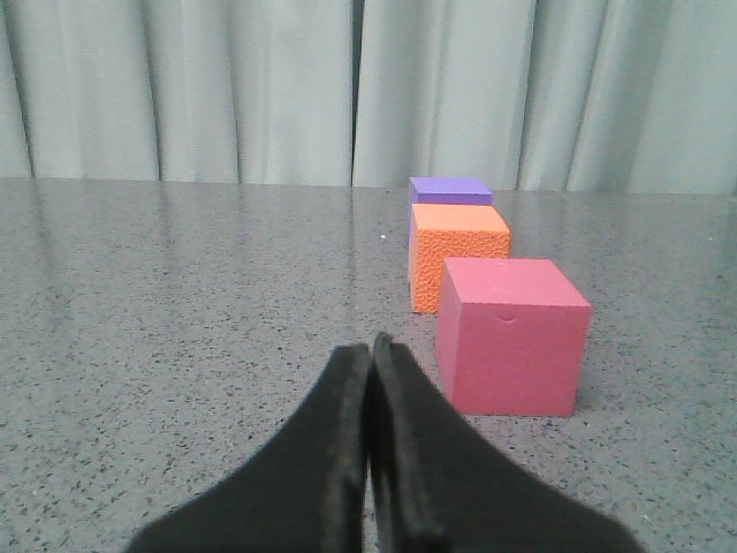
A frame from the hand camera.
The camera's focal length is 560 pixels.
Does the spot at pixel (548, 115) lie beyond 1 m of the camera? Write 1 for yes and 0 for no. 0
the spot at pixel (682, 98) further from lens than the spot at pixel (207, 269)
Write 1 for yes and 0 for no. 1
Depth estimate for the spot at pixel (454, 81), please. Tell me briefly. About 0.688 m from the camera.
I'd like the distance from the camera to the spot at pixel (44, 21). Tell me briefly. Maybe 0.659 m.
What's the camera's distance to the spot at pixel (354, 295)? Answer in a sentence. Its depth is about 0.405 m.
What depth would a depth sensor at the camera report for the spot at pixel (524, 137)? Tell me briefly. Somewhere near 0.719 m.
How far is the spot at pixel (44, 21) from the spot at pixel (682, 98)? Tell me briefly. roughly 0.771 m
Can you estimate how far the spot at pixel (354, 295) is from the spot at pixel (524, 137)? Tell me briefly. Straight line: 0.416 m.
